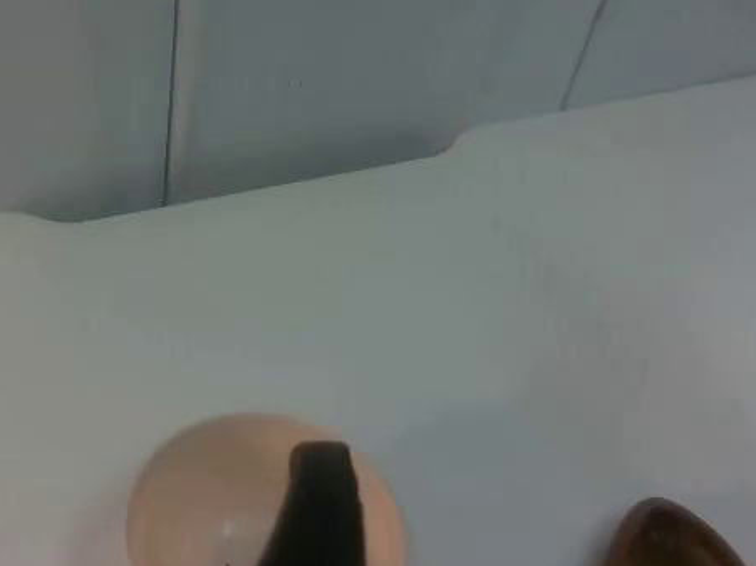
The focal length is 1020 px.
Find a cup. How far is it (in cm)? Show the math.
Position in the image: (689, 553)
Endpoints: (604, 555), (738, 555)
Size in pixels = 738 - 604 = 134 px
Real size: about 8.0 cm
Depth = focal length * real size / size in pixels = 1020 * 8.0 / 134 = 60.9 cm
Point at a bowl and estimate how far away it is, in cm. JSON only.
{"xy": [175, 511], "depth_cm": 57.6}
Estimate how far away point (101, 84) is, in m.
0.745
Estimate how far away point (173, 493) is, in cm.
57.2
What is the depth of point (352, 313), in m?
0.746
